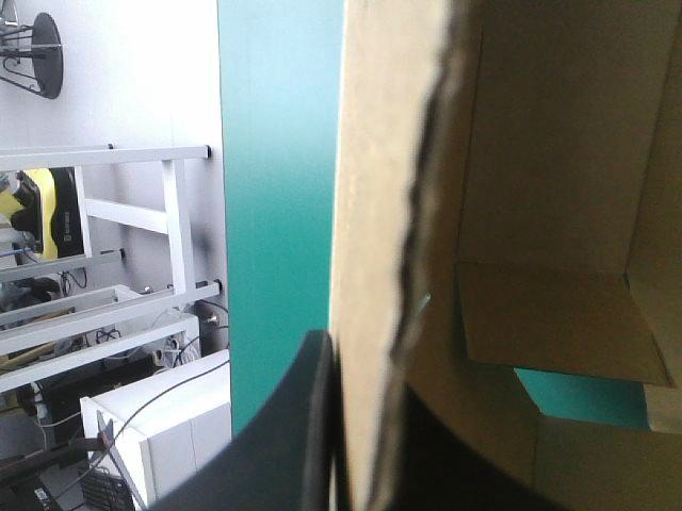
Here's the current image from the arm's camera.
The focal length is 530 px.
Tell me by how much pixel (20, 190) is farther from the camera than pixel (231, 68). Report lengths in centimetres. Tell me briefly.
Close to 274 centimeters.
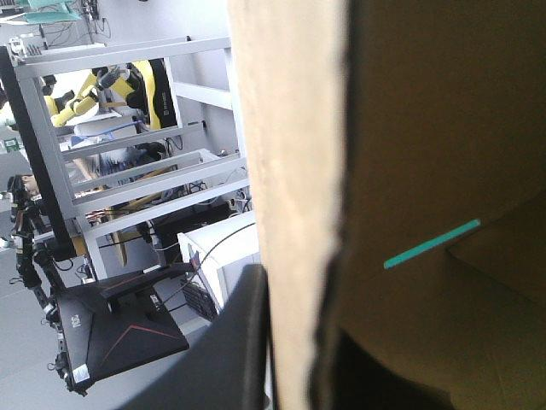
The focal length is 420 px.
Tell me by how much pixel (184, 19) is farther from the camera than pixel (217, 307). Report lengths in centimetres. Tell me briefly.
Close to 110 centimeters.
